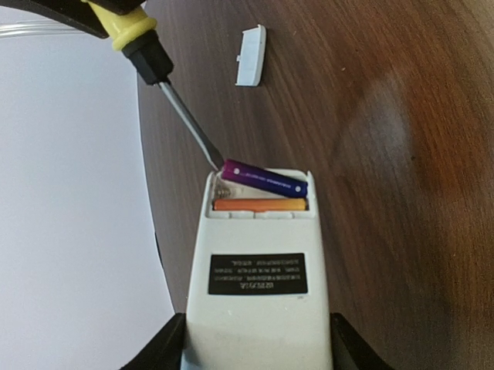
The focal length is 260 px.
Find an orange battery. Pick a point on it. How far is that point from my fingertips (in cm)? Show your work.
Where the fingertips would meet: pixel (256, 326), depth ~ 9.3 cm
Orange battery: pixel (294, 203), depth ~ 11.9 cm
Forward = object depth - fingertip depth = 11.9 - 9.3 = 2.6 cm
Right of the fingertips ~ 1.8 cm
Down from the fingertips ~ -4.8 cm
Distance = sqrt(forward**2 + right**2 + down**2) = sqrt(2.6**2 + 1.8**2 + (-4.8)**2) = 5.7 cm
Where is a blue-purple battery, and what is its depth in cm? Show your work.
Position in the image: (239, 173)
Opposite edges: (223, 168), (307, 191)
Size in pixels = sqrt((307 - 223)**2 + (191 - 168)**2) = 87 px
Real size ~ 4.2 cm
Distance from the camera = focal length * real size / size in pixels = 260 * 4.2 / 87 = 12.6 cm
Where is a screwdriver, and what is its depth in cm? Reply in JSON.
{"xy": [133, 32], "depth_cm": 7.0}
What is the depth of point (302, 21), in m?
0.145
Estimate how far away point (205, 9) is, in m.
0.251
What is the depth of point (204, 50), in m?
0.261
